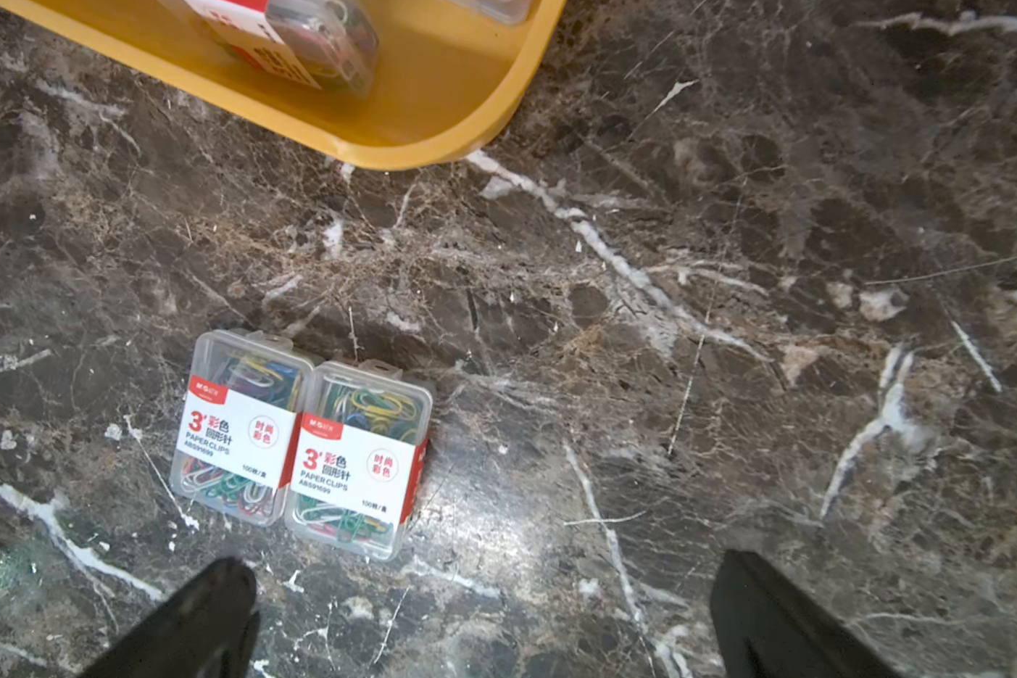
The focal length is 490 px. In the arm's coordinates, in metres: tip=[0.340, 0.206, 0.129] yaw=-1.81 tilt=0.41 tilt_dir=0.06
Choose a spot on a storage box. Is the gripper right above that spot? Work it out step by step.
Storage box: pixel (470, 134)
Going straight down, the gripper lands at: (523, 407)
Error right in the picture ≈ -0.011 m
Error up in the picture ≈ 0.092 m
Picture right, in the arm's axes = (cos(yaw), sin(yaw)) = (cos(-1.81), sin(-1.81)) = (-0.237, -0.972)
Picture up, in the arm's axes = (-sin(yaw), cos(yaw)) = (0.972, -0.237)
Move = error right × picture right + error up × picture up = -0.011 × (-0.237, -0.972) + 0.092 × (0.972, -0.237) = (0.092, -0.011) m
New position = tip + move = (0.340, 0.206) + (0.092, -0.011) = (0.432, 0.195) m
Distance to move = √(0.092² + (-0.011)²) = 0.093 m
Lined up (within 0.02 m)? 0.093 ≥ 0.02, so no
